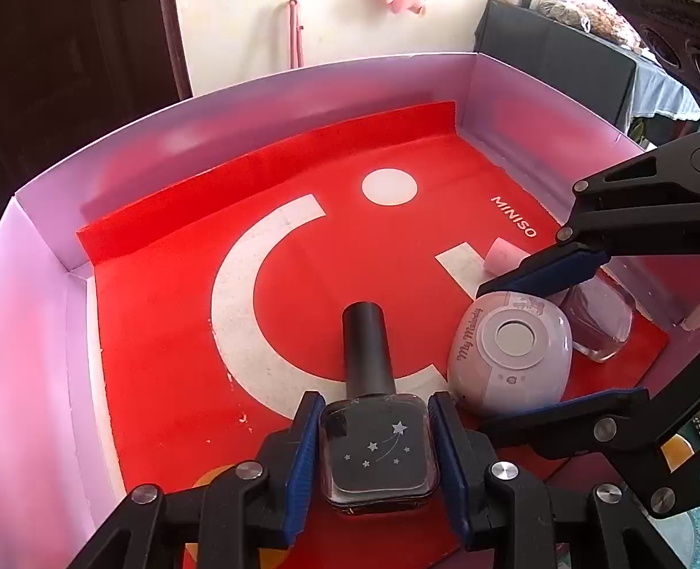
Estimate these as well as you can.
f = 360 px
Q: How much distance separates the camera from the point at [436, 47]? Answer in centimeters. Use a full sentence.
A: The distance between the lens and the point at [436, 47] is 109.6 cm.
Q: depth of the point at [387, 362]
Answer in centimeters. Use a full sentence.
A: The z-distance from the camera to the point at [387, 362] is 12.0 cm.
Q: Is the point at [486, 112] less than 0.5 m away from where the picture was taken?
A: yes
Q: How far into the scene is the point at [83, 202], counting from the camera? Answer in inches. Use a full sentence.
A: Looking through the camera, the point at [83, 202] is about 5.9 in away.
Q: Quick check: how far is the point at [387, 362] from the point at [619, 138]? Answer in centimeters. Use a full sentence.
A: The direct distance between the point at [387, 362] and the point at [619, 138] works out to 17.3 cm.
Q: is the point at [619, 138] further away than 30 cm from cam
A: no
